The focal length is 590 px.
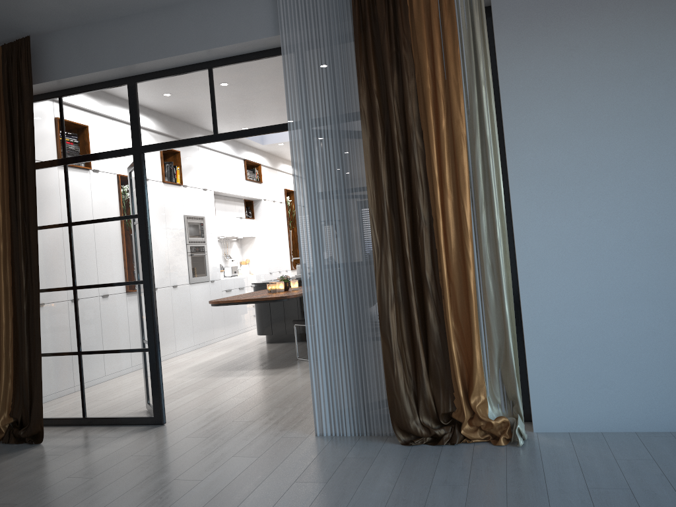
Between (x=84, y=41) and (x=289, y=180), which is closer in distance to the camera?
(x=84, y=41)

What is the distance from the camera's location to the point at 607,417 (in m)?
3.42

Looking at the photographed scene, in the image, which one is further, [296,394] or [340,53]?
[296,394]

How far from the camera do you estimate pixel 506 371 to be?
3484mm

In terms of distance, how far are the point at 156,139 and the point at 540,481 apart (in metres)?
3.49

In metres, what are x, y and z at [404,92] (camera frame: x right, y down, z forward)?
(0.41, -0.90, 3.64)

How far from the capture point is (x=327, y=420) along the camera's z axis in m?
3.83

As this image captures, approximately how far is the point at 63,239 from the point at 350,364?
262 centimetres

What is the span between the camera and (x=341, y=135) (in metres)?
3.82

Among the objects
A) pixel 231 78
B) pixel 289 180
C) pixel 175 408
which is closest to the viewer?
pixel 231 78

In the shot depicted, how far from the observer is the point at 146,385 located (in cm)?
452

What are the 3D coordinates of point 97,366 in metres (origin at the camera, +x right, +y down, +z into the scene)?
(-1.91, 1.02, 4.64)

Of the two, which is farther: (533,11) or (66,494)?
(533,11)

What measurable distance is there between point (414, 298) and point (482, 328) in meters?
0.45

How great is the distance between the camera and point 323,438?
3.78 metres

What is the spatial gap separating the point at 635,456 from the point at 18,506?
324 cm

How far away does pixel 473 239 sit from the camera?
3.58 meters

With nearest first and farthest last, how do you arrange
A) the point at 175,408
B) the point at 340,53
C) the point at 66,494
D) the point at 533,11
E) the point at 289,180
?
the point at 66,494 → the point at 533,11 → the point at 340,53 → the point at 175,408 → the point at 289,180

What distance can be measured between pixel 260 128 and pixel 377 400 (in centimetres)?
207

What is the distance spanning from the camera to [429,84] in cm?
360

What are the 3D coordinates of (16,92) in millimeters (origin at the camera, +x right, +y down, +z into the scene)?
(-2444, -1104, 4444)

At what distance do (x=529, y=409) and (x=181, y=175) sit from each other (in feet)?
20.4

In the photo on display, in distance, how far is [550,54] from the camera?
3518 millimetres
